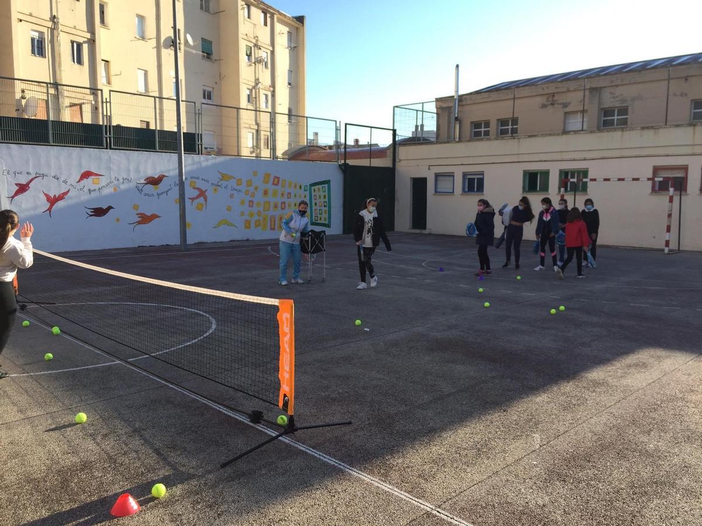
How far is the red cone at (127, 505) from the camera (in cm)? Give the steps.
Edge pixels: (111, 508), (140, 508)
Actual size: about 19.7 cm
Size in the image = 140 - 111 = 29 px
Focal length: about 560 px
Distance = focal length * actual size / size in the image = 560 * 19.7 / 29 = 380.4 cm
